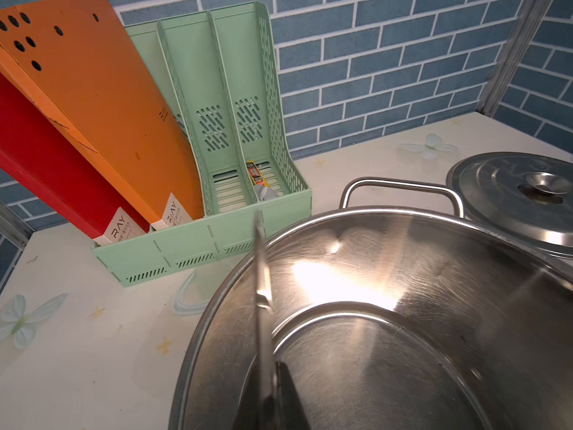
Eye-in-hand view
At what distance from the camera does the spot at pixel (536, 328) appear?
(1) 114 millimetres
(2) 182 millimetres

(2)

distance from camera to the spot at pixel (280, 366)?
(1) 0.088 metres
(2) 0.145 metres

(1)

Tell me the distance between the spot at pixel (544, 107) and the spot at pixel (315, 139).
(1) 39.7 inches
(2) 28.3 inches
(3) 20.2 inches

(3)

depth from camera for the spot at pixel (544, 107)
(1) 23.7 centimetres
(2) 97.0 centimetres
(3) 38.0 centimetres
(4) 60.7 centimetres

(4)

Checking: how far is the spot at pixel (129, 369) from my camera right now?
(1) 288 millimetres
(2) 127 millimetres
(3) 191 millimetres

(1)

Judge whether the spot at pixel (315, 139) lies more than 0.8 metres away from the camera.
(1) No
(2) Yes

(1)

